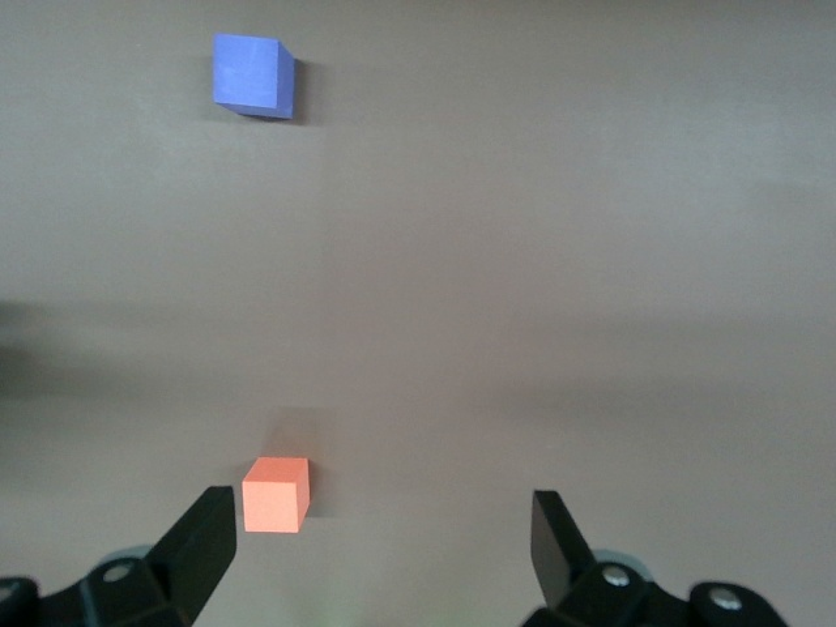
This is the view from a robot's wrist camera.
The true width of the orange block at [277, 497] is 3.1 inches.
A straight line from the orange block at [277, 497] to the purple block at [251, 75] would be 17.2 inches long.
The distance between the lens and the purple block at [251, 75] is 18.3 inches.
